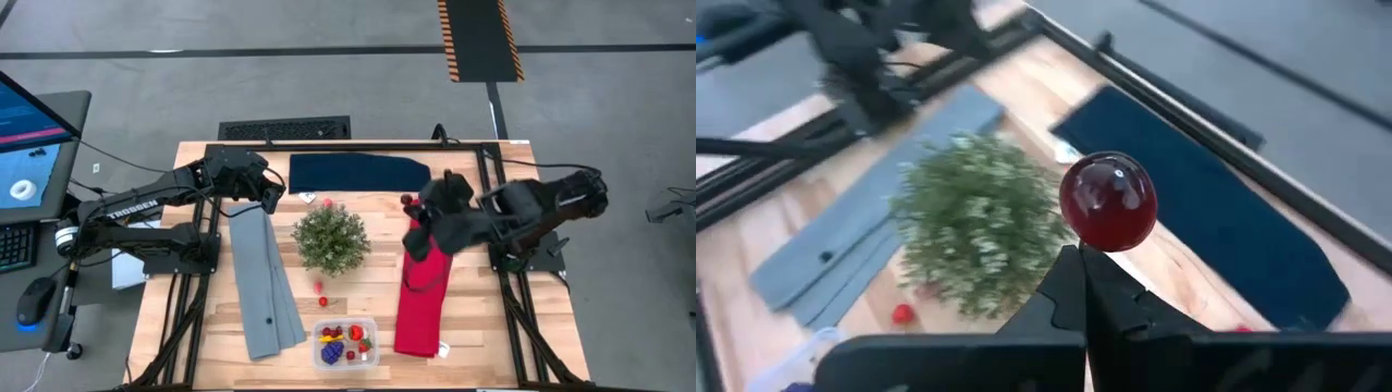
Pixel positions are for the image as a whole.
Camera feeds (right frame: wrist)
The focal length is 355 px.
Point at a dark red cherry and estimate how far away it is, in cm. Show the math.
Position in the image: (1106, 202)
Edges: (1074, 230), (1146, 171)
Span in pixels = sqrt((1146 - 1074)^2 + (230 - 171)^2) = 93 px
Real span: about 2.6 cm
Depth = focal length * real span / span in pixels = 355 * 2.6 / 93 = 9.9 cm
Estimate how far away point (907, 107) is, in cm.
64.0
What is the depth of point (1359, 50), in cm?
203.0
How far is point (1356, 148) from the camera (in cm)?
169.5
